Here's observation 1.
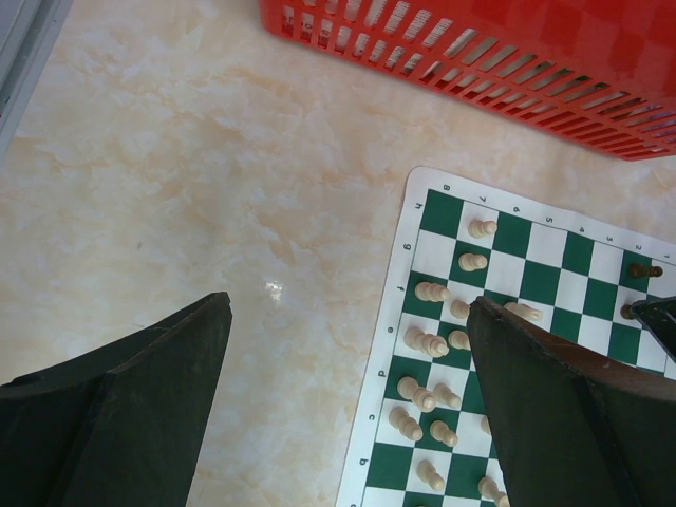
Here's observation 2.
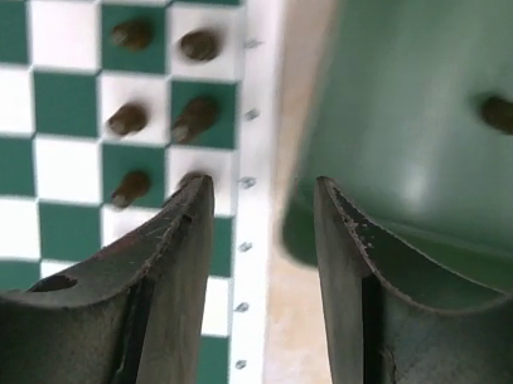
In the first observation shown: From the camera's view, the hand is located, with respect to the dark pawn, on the left.
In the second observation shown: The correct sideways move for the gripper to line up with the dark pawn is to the left.
